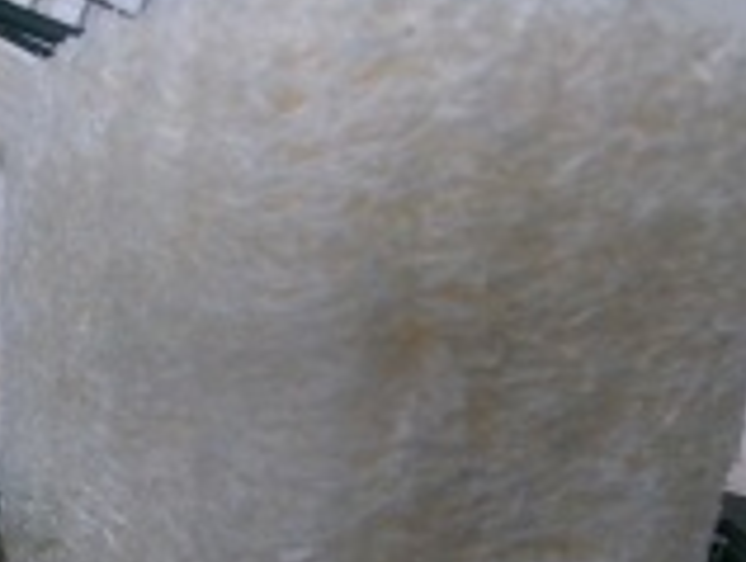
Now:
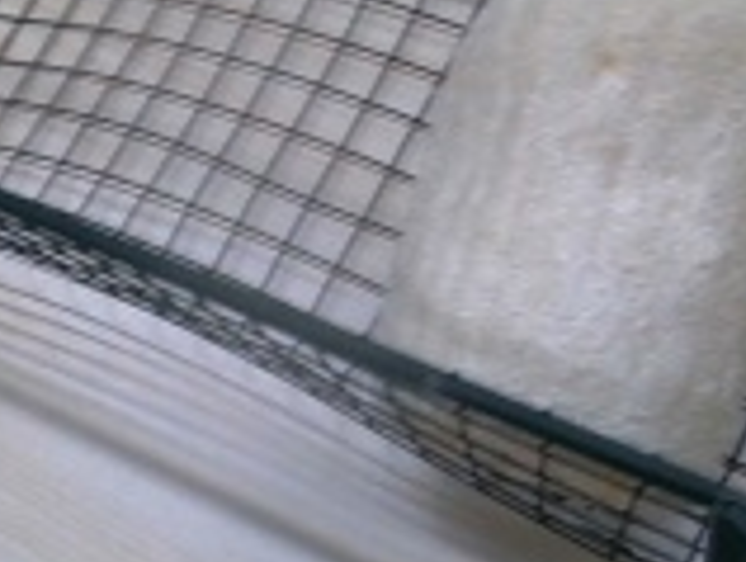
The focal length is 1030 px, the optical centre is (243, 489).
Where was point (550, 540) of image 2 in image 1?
hidden
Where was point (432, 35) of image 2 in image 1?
out of view
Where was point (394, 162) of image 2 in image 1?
out of view
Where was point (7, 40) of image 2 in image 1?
out of view
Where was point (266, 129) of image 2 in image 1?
out of view
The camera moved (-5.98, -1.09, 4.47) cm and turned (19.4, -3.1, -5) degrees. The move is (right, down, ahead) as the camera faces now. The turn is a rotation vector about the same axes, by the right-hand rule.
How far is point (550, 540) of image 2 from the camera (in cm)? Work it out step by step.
Match in image 1: hidden, so can't triangulate
Depth ≈ 19.8 cm
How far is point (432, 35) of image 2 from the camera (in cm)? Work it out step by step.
Match in image 1: out of view, so can't triangulate
Depth ≈ 23.4 cm
